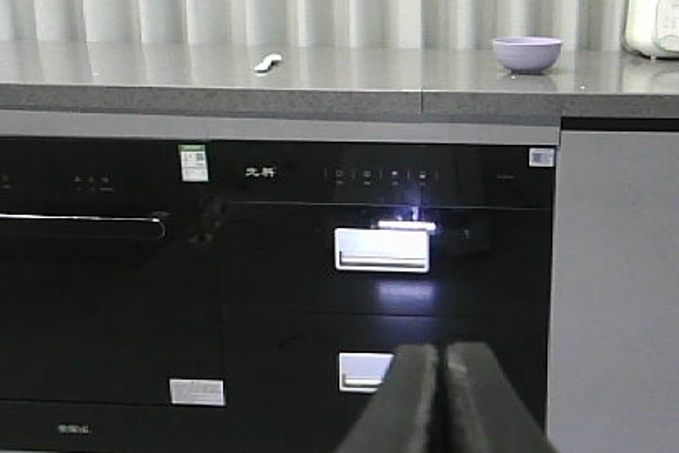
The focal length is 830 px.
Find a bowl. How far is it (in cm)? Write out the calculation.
Location: (523, 54)
Opposite edges: (496, 54), (558, 54)
Apparent size = 558 - 496 = 62 px
Real size ≈ 11.2 cm
Depth = focal length × real size / apparent size = 830 × 11.2 / 62 = 149.9 cm
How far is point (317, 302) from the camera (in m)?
1.479
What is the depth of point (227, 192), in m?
1.428
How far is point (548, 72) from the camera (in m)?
1.546
